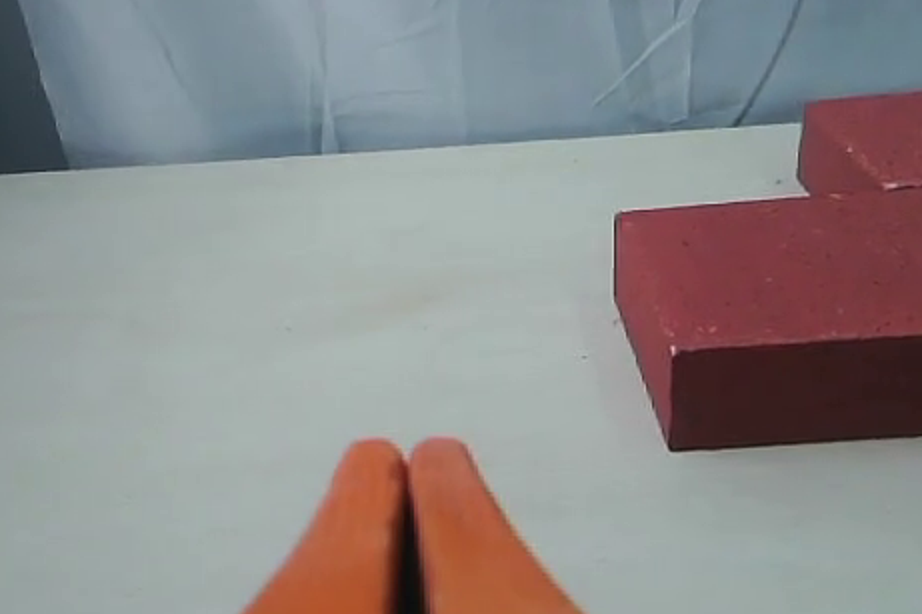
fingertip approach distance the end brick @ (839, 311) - 26 centimetres.
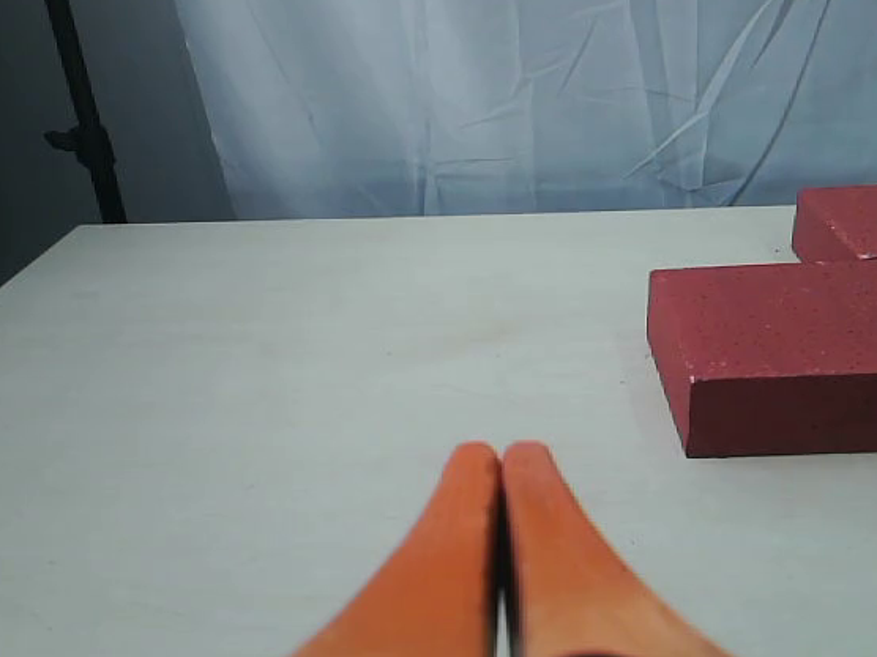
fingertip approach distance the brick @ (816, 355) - 25 centimetres.
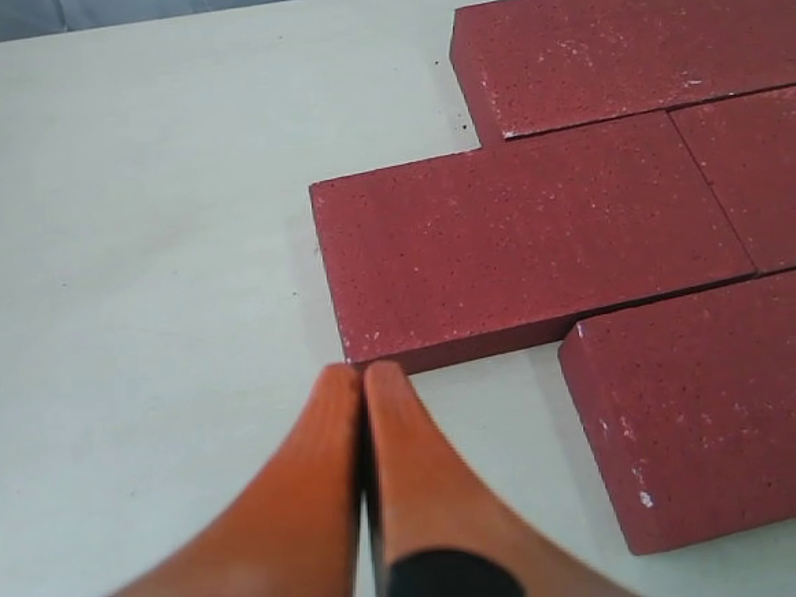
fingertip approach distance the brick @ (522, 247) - 27 centimetres.
